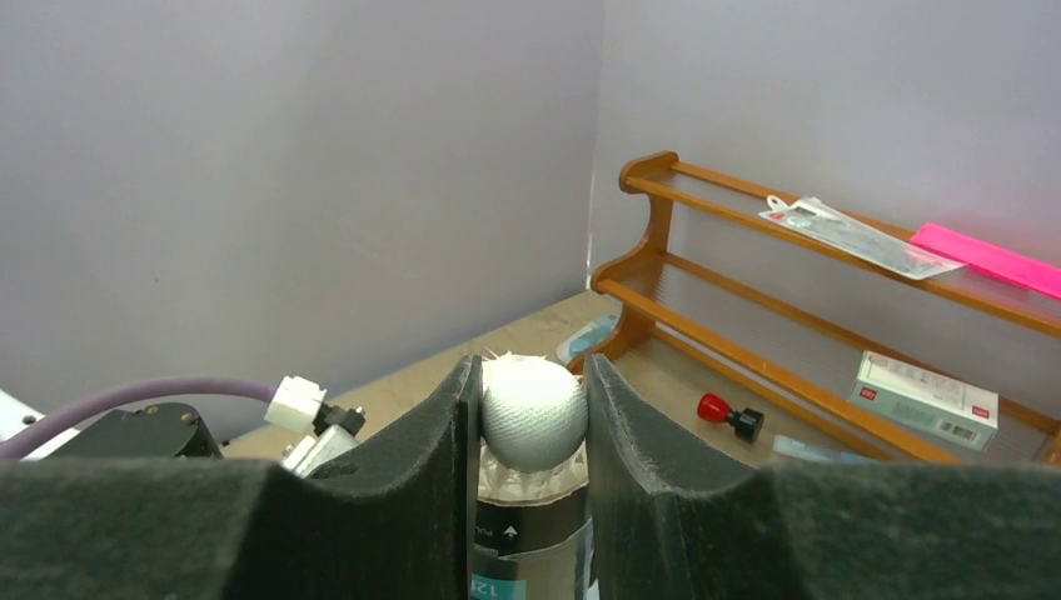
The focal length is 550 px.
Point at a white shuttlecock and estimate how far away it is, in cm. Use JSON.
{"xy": [536, 411], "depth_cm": 12.5}
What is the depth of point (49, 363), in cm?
58.3
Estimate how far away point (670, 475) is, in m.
0.069
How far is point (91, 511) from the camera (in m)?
0.032
